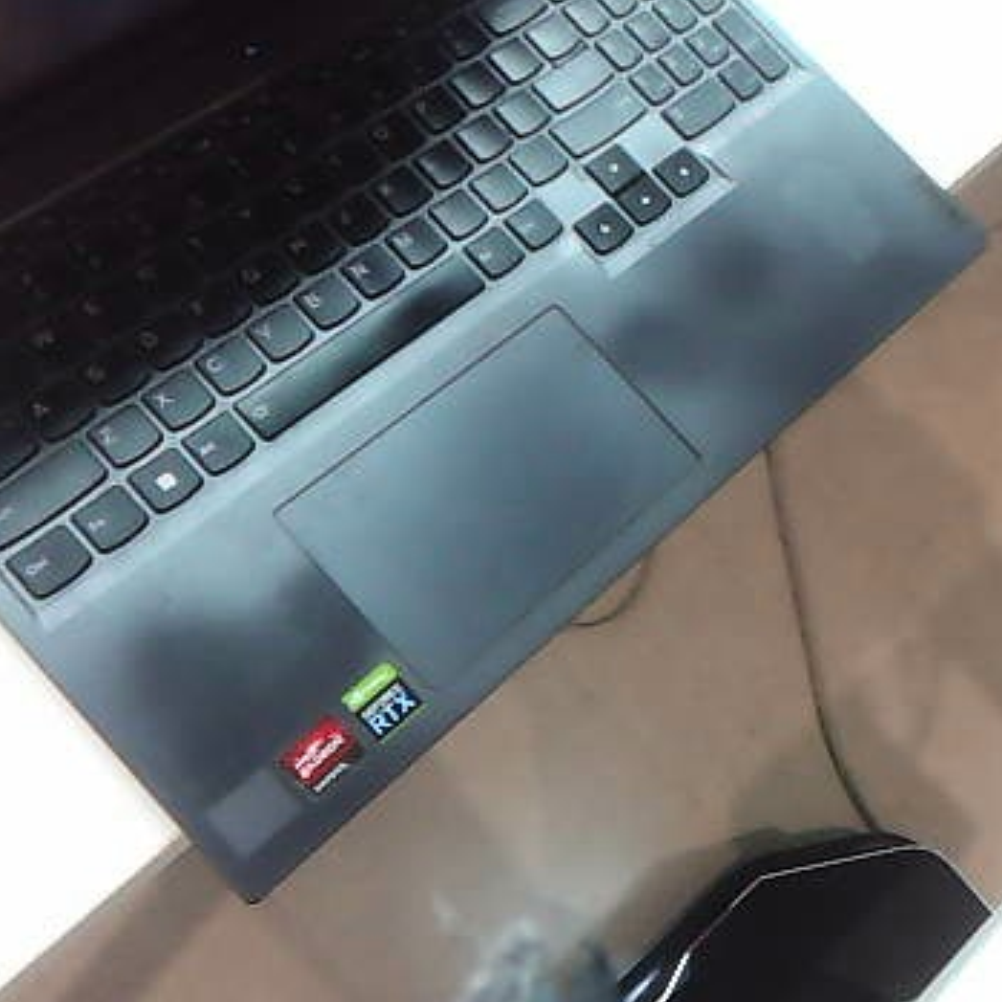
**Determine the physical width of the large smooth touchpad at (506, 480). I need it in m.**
Approx. 0.074 m

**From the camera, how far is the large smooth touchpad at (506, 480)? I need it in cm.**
Approx. 42.6 cm

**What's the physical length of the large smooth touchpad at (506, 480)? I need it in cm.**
Approx. 11.8 cm

